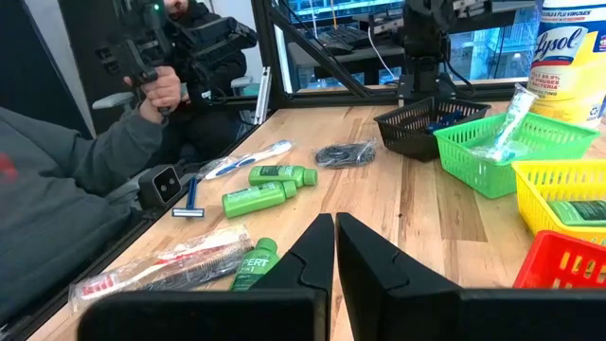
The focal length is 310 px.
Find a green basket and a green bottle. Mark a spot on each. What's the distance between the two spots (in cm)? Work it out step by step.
Green basket: pixel (476, 171), depth ≈ 37.0 cm
Green bottle: pixel (268, 194), depth ≈ 40.6 cm
Offset in the image plane ≈ 25.9 cm
Depth offset = 40.6 − 37.0 = 3.6 cm
Straight-line distance = √(offset in the image plane² + depth offset²) = √(25.9² + 3.6²) = 26.1 cm
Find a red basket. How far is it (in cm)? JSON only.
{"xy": [564, 263], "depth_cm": 23.2}
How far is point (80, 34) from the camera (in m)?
2.175
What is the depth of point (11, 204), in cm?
46.4
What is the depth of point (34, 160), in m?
0.518
